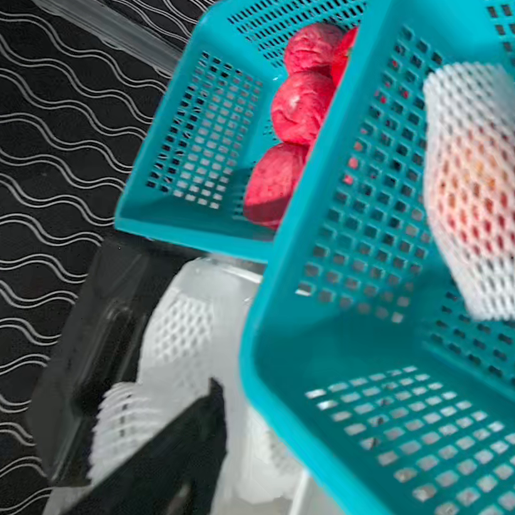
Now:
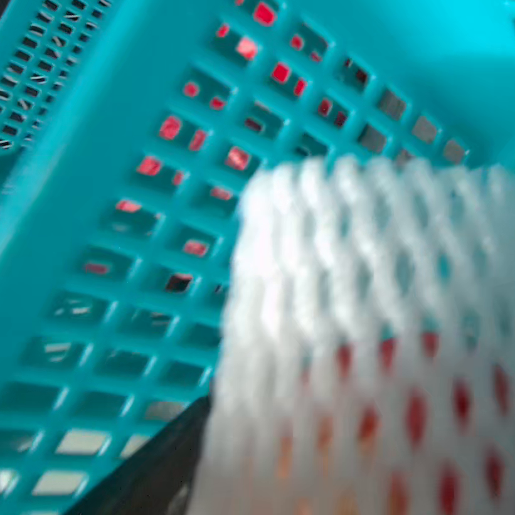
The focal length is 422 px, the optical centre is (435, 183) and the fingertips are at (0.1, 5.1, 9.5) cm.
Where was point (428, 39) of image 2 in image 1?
[459, 45]
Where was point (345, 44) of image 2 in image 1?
[433, 46]
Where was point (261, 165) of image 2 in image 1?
[410, 93]
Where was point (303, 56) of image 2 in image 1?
[421, 52]
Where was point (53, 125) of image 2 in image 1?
[352, 82]
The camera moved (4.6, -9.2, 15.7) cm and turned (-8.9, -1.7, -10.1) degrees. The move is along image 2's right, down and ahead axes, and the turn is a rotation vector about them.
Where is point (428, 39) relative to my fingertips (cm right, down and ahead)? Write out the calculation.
In image 1: (459, 45)
Lens distortion: small, but non-square pixels can throw off triangulation
Depth ≈ 11.4 cm
Right of the camera ≈ -0.2 cm
Down from the camera ≈ -3.6 cm
Offset = (right, down, depth) - fingertips = (-0.2, -3.6, 11.4) - (0.1, 5.1, 9.5) = (-0.3, -8.7, 1.9) cm
Between the fingers? no
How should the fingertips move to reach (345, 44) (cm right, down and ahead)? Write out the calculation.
In image 1: (433, 46)
Lens distortion: small
Without the rotation = (433, 46) rotated by (8.9, 1.7, 10.1) degrees = (477, -28)
Disparity in x = 477 - 345 = 132 px
Pixels from centre = 477 - 435 = 42 px
Depth = (focal length · move right - pixels from centre · move ahead) / disparity = (422 · 4.6 - 42 · 15.7) / 132 = (1941.2 - 659.4) / 132 = 1281.8 / 132 = 9.7 cm
Right of the camera ≈ -2.1 cm
Down from the camera ≈ -3.0 cm
Offset = (right, down, depth) - fingertips = (-2.1, -3.0, 9.7) - (0.1, 5.1, 9.5) = (-2.2, -8.1, 0.2) cm
Between the fingers? no
